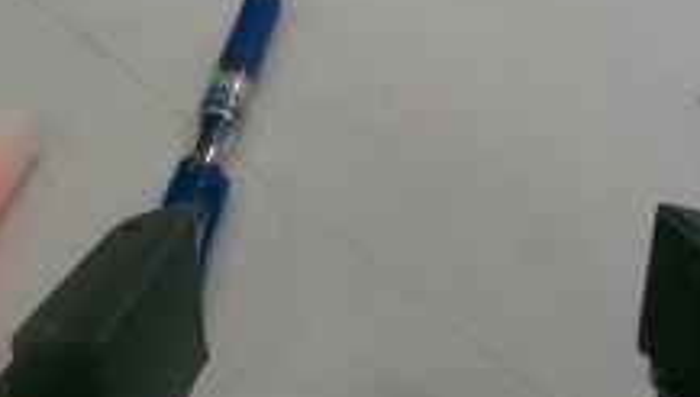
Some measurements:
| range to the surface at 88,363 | 2.6 in |
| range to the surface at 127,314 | 2.9 in |
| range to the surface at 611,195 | 7.3 in |
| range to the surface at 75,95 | 8.0 in |
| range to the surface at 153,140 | 7.6 in |
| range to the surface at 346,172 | 7.4 in |
